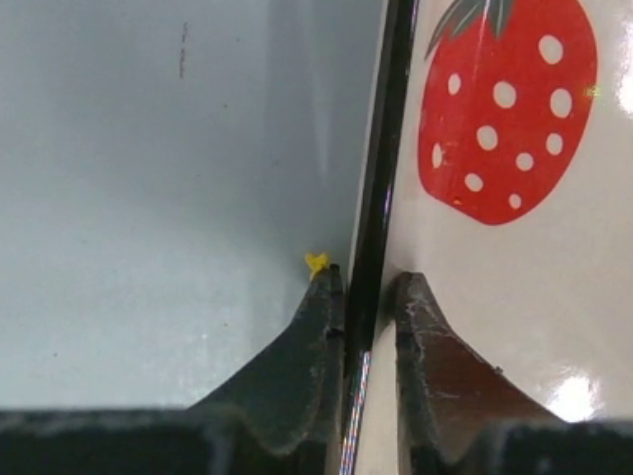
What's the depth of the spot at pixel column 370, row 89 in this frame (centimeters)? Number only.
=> 13.5
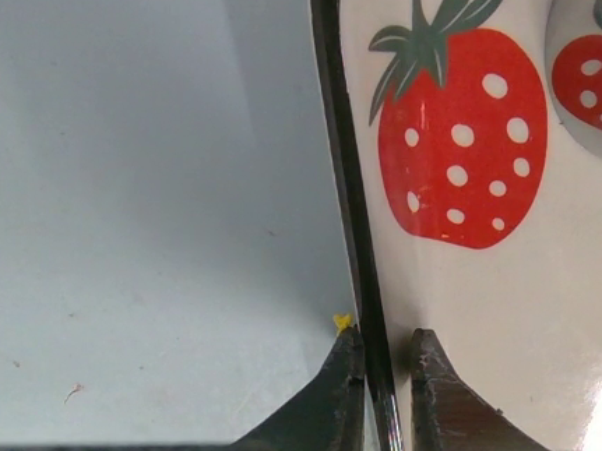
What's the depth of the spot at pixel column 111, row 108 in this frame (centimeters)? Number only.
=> 12.4
